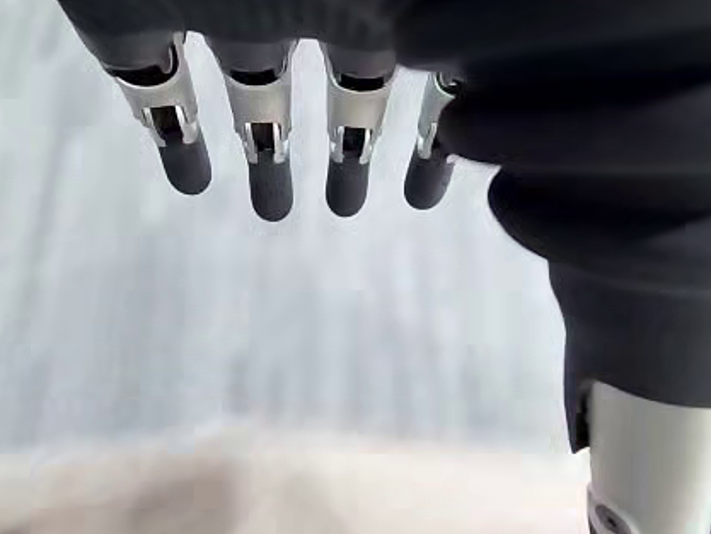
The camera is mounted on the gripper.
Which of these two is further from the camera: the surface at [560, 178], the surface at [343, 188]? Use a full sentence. When the surface at [560, 178] and the surface at [343, 188] are compared by camera distance, the farther is the surface at [343, 188].
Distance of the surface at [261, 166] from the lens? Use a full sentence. As far as I can tell, the surface at [261, 166] is 17.3 centimetres from the camera.
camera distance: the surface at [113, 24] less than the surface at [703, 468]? No.
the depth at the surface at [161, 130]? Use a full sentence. The range from the camera to the surface at [161, 130] is 14.9 centimetres.
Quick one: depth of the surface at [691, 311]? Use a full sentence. Seen from the camera, the surface at [691, 311] lies at a depth of 5.5 centimetres.
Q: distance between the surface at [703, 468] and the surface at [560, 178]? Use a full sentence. The 3D distance between the surface at [703, 468] and the surface at [560, 178] comes to 4.1 centimetres.
